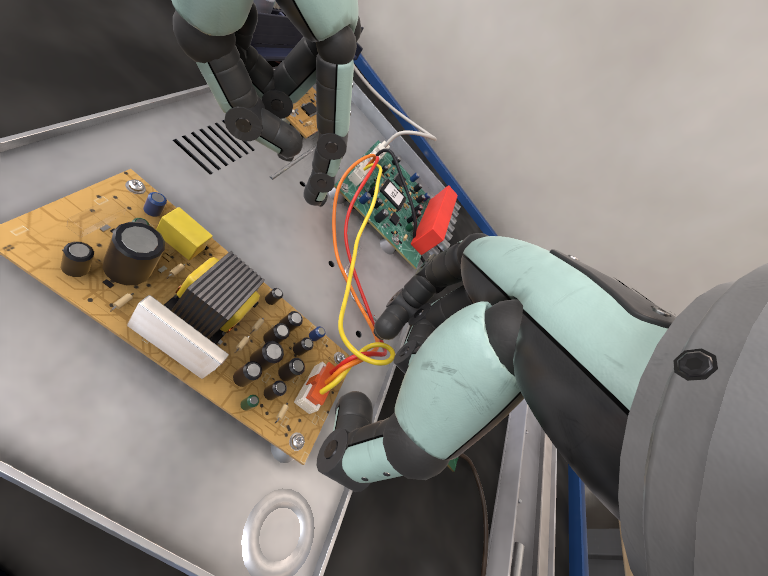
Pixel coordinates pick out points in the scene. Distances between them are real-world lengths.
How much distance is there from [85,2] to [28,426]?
0.229 meters

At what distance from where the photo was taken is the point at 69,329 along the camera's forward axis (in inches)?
4.92

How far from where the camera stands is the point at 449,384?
0.254 feet

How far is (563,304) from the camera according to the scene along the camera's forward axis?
67 millimetres

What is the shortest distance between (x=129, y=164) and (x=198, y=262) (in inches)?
2.42

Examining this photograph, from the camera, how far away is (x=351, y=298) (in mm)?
229

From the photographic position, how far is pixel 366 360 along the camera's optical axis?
0.503 feet

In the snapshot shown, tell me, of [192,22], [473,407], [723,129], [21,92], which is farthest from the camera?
[723,129]

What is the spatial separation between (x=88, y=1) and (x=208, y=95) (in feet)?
0.237

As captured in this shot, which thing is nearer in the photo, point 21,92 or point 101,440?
point 101,440

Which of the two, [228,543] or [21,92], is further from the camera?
[21,92]

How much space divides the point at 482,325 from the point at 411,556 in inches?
6.59

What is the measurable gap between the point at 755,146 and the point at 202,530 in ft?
1.731

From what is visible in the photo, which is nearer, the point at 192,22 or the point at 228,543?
the point at 192,22

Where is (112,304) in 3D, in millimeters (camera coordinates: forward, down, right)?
(129, 6, -100)

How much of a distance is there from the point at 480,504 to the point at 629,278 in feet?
1.189

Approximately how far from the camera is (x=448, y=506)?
21.2 centimetres

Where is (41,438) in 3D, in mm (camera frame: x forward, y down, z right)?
(109, 47, -107)

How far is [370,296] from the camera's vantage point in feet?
0.795

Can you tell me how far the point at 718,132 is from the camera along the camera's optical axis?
1.130 feet

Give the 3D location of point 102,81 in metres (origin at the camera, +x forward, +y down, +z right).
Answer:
(0.181, -0.107, -0.147)

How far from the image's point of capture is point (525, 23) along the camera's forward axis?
36.3 centimetres

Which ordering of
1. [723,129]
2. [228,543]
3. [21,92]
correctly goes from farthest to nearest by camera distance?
[723,129] → [21,92] → [228,543]
